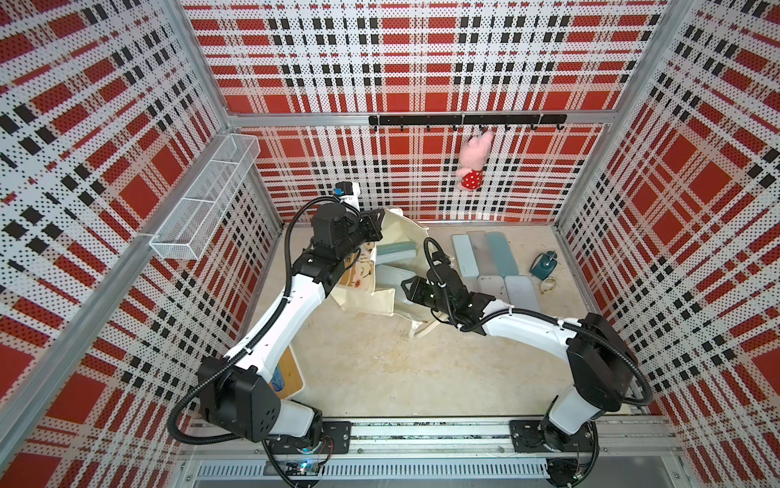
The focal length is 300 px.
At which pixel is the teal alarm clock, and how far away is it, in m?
(543, 265), 1.000 m
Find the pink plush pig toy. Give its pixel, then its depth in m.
(473, 153), 0.933 m
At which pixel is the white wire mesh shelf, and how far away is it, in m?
(185, 234), 0.694 m
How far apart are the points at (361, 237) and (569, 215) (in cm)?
93.5
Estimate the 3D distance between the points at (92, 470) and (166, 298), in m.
0.327
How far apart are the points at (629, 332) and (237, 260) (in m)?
1.266
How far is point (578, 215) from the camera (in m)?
1.164
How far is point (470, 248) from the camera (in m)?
1.125
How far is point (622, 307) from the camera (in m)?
0.930
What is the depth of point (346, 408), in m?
0.802
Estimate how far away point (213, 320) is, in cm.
87.0
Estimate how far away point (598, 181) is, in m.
1.046
